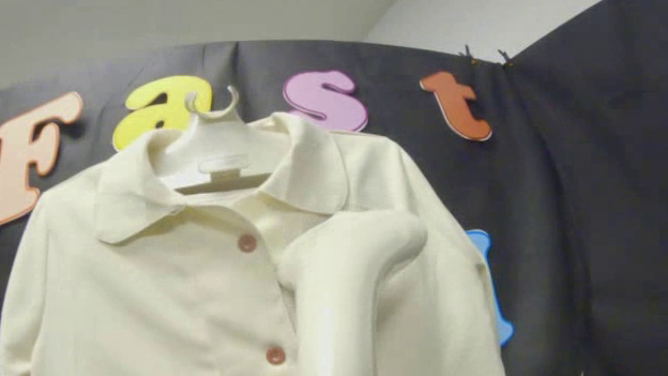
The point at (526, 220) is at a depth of 29.4 in.
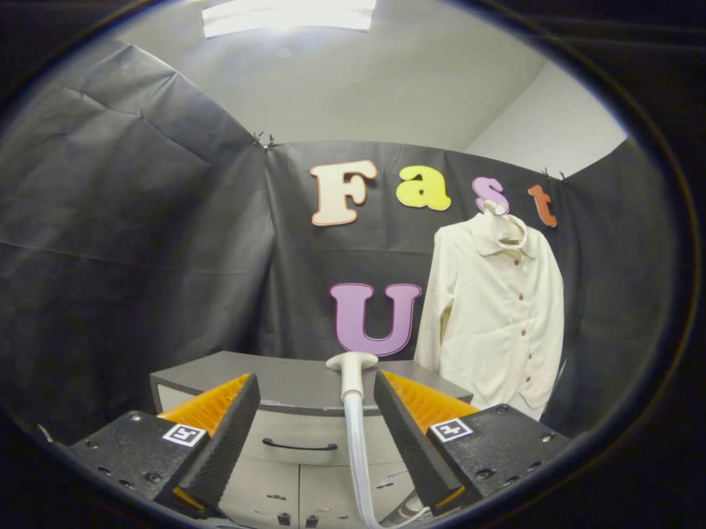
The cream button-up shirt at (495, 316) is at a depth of 18.6 in.
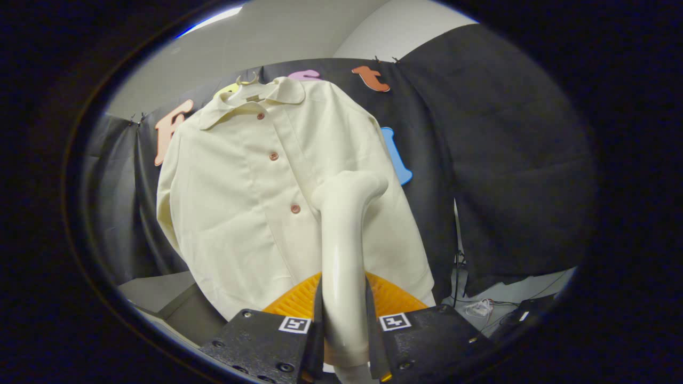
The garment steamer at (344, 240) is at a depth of 5.0 in.
